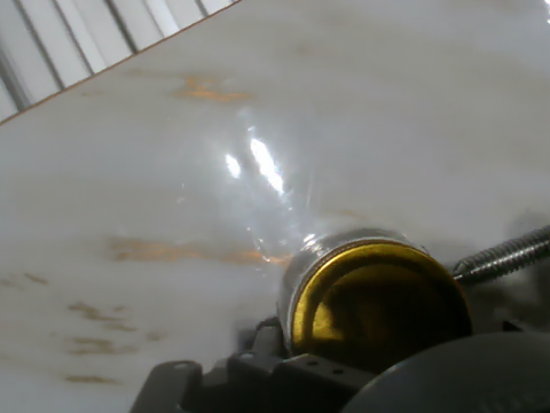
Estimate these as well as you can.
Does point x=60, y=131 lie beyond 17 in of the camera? no
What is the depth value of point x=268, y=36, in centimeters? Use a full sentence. Point x=268, y=36 is at a depth of 29.5 cm.
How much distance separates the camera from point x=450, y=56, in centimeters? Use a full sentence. In this image, the depth of point x=450, y=56 is roughly 29.2 cm.
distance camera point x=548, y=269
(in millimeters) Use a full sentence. Measured from the camera, point x=548, y=269 is 285 mm away.
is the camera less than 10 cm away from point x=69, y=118 no
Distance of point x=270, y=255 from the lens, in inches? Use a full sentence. The camera is separated from point x=270, y=255 by 11.4 in.
